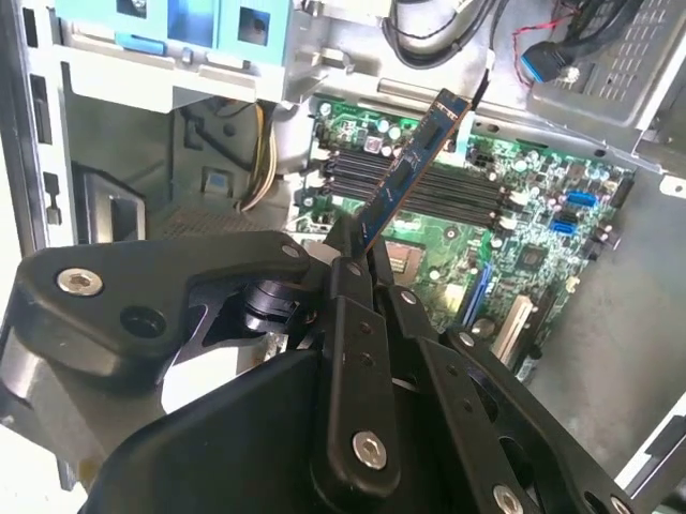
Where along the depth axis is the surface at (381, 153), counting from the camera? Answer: Estimated at 12 in.
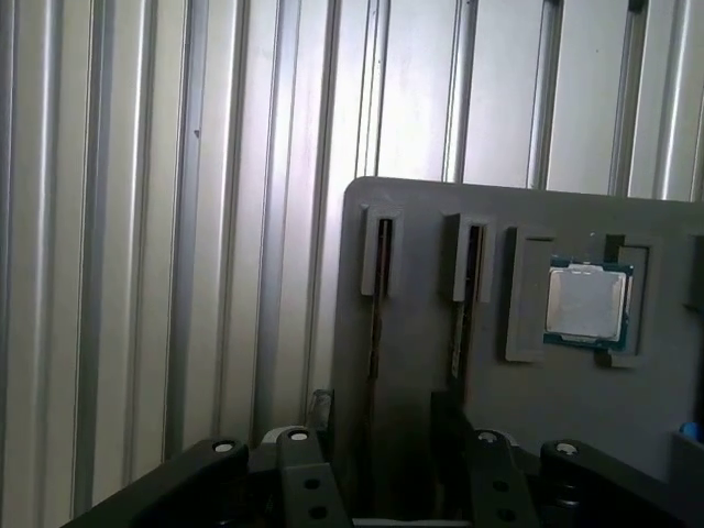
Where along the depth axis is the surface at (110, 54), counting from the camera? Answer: Estimated at 7 in.
